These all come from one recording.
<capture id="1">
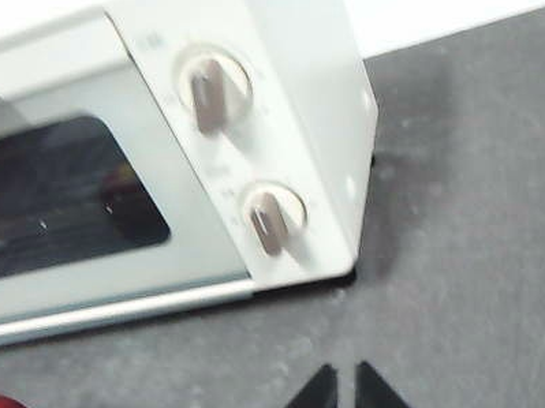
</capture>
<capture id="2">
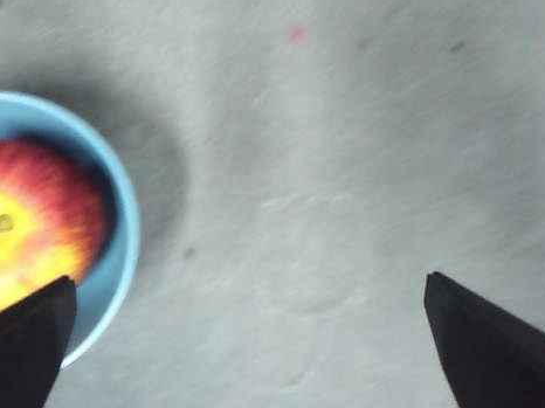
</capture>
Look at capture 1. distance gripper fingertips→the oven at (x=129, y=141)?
The gap is 9.5 in.
